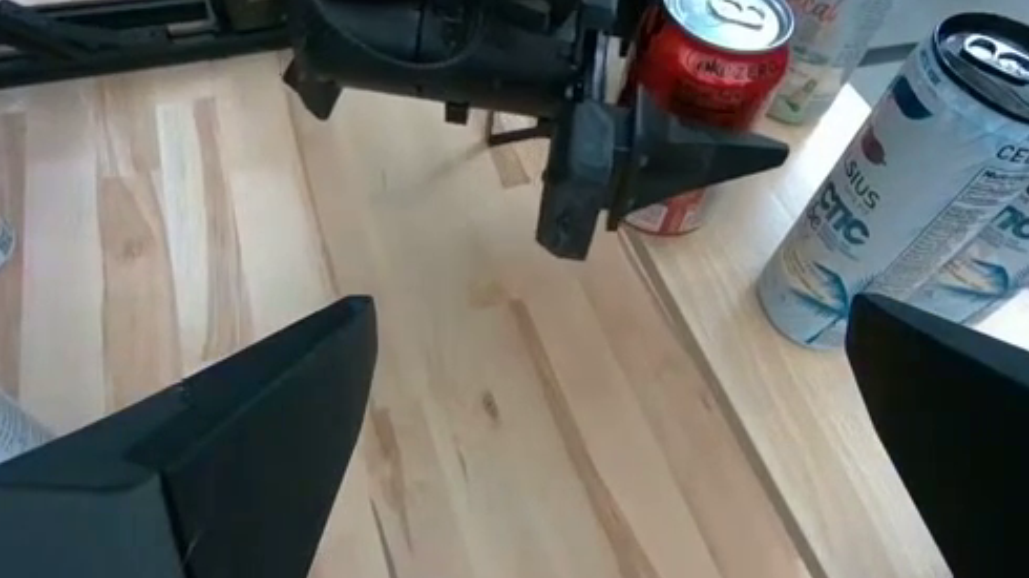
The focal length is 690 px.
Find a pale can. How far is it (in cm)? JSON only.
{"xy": [990, 104], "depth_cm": 20.7}
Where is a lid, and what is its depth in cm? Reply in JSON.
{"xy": [723, 5], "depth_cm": 27.6}
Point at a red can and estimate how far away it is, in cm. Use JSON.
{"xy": [708, 62], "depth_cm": 26.6}
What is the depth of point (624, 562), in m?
0.392
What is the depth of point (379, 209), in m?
0.516
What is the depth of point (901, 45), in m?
2.202
